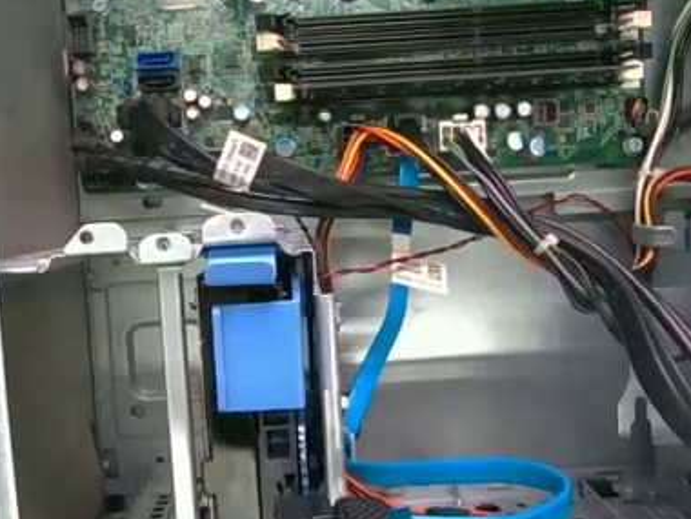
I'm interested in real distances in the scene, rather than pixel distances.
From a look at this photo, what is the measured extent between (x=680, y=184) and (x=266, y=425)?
0.649ft

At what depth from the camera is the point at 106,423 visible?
32.4 cm

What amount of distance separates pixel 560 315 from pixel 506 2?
0.466 ft

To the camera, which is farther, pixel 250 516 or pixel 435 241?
pixel 435 241

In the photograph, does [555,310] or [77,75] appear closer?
[77,75]

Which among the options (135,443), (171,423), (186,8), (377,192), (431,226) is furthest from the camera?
(135,443)

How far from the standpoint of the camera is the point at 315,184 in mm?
244

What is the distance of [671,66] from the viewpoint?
1.042 ft

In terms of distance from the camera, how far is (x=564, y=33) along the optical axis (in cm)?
30.7

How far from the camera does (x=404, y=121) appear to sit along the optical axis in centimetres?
28.9

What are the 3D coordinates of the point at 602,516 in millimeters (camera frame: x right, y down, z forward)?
(107, 107, 311)

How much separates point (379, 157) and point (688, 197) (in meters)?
0.118

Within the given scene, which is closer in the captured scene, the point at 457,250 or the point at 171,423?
the point at 171,423

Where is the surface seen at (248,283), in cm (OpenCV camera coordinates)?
(-2.3, 0.6, 16.9)

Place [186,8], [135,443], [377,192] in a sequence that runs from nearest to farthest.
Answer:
[377,192] < [186,8] < [135,443]

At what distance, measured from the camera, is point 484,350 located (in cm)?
34.3

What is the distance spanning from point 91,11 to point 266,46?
0.079 metres

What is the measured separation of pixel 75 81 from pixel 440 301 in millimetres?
188

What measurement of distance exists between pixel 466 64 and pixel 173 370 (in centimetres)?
19.3

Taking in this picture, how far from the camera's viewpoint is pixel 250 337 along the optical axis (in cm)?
17.3

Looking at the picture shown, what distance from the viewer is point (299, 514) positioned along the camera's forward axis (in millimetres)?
156

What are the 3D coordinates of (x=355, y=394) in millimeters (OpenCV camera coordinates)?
(3, 49, 264)

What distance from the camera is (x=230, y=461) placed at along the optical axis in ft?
0.589
